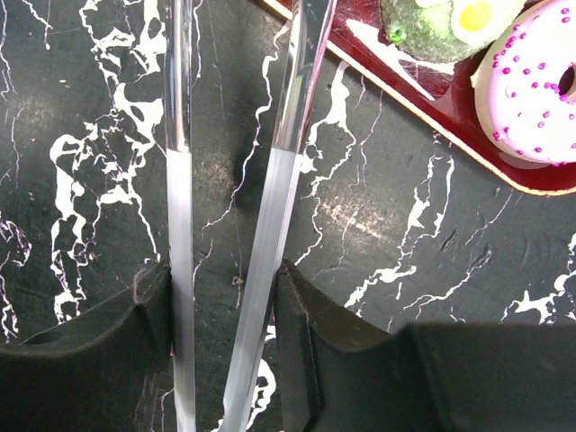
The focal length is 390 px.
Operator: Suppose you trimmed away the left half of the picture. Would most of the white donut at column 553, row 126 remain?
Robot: yes
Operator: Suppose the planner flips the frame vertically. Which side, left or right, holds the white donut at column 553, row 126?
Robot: right
